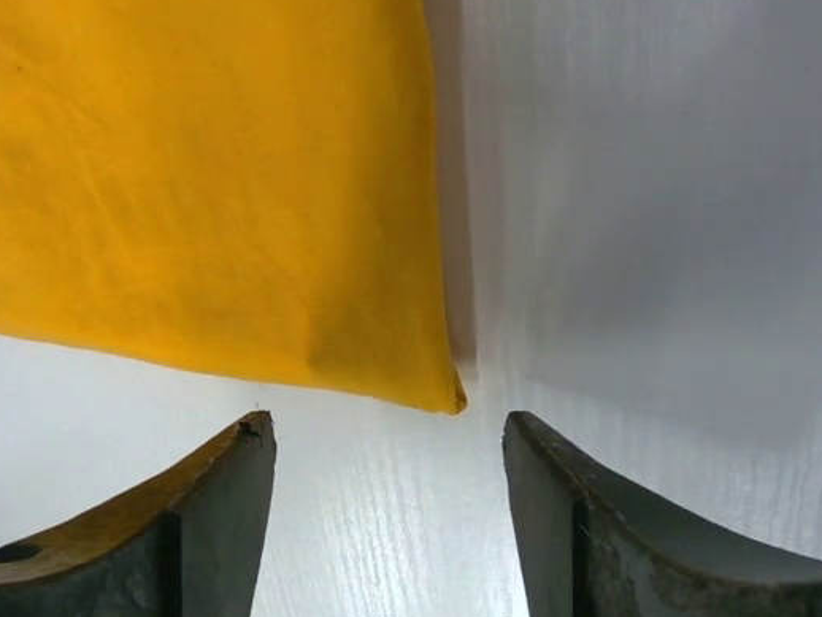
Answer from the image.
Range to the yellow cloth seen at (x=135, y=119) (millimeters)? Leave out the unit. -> 177
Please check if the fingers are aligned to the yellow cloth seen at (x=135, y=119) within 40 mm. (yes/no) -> no
